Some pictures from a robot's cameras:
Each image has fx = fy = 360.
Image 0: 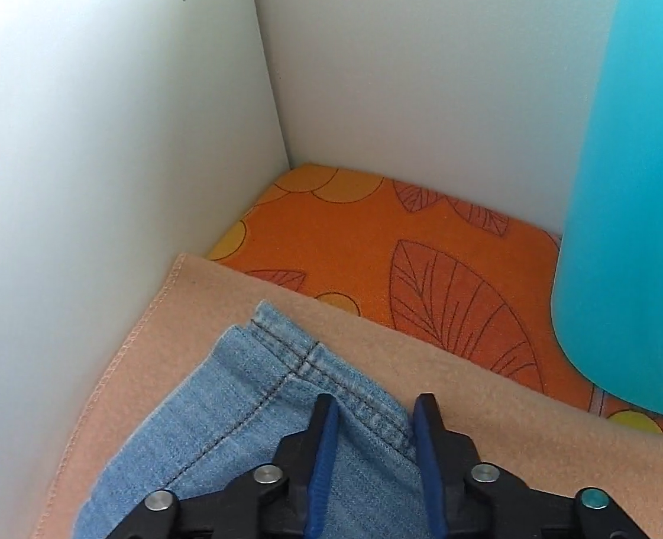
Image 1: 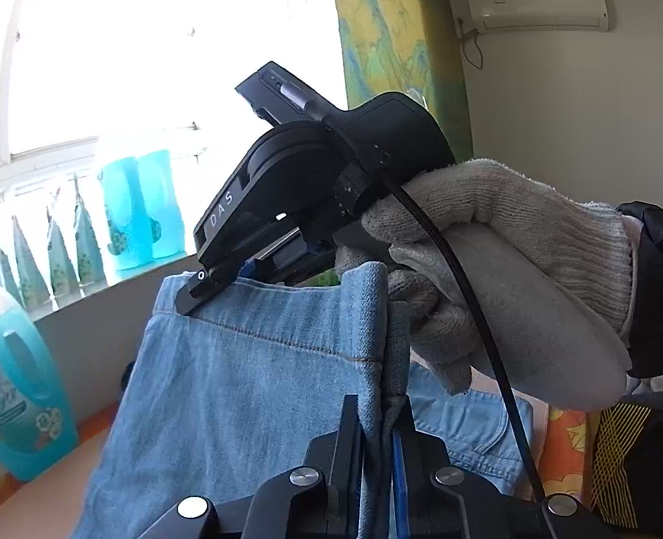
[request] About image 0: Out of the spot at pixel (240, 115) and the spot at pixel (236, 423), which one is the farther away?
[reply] the spot at pixel (240, 115)
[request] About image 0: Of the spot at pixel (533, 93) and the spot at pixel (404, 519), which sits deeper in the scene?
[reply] the spot at pixel (533, 93)
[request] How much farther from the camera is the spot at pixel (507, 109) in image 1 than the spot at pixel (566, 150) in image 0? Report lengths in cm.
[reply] 177.0 centimetres
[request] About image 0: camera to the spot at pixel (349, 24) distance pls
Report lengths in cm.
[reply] 14.7 centimetres
